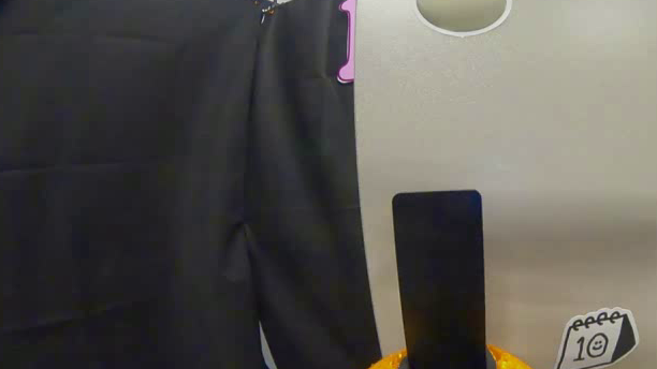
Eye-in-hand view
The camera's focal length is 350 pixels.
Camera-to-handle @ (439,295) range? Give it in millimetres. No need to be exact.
105
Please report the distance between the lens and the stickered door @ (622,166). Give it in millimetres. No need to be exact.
100
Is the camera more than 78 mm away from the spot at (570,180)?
yes
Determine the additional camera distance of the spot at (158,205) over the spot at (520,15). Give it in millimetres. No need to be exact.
260
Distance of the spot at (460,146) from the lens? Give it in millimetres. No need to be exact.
127
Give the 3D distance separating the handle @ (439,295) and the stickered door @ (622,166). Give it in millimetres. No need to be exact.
97
